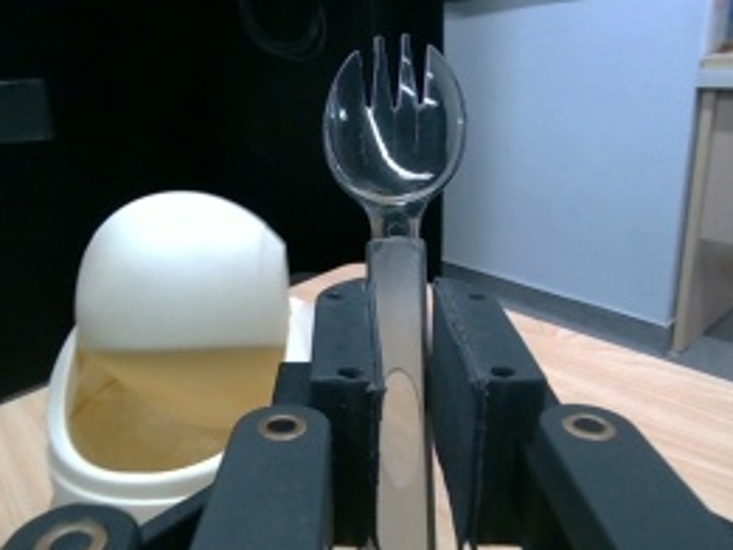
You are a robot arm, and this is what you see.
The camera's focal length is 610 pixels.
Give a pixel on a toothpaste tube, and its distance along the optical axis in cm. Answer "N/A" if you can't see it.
N/A
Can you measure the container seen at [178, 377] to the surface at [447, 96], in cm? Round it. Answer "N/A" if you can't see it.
Around 17 cm
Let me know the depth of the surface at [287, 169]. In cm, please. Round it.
Around 154 cm
